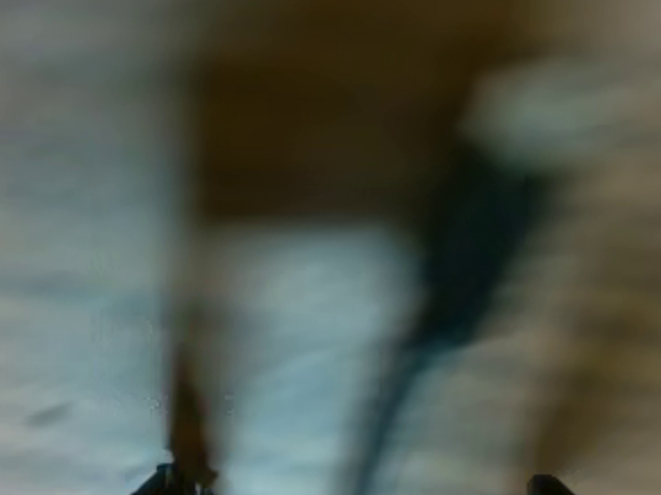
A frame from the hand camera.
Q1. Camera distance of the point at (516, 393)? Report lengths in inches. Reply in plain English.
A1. Along the camera's viewing axis, the point at (516, 393) is 3.7 in out.

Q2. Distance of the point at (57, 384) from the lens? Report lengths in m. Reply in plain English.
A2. The estimated depth of the point at (57, 384) from the camera is 0.093 m.

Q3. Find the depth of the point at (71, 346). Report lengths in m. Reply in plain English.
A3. Seen from the camera, the point at (71, 346) lies at a depth of 0.089 m.

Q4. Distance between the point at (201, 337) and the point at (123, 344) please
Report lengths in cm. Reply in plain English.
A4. The vector from the point at (201, 337) to the point at (123, 344) has a length of 0.9 cm.

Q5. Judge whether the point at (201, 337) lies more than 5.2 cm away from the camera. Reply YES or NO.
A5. YES

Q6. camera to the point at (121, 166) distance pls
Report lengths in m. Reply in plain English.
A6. Seen from the camera, the point at (121, 166) lies at a depth of 0.075 m.

